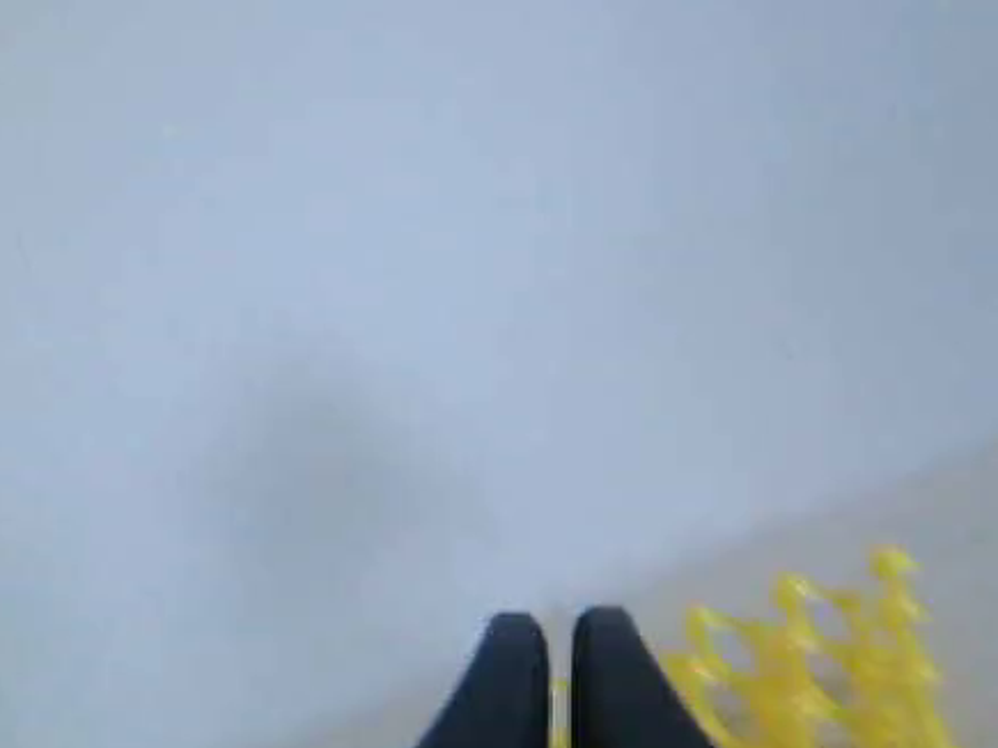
How far are you from the yellow tray at (856, 712)? Measure from the fingertips.
Answer: Around 0.408 m, I'd say.
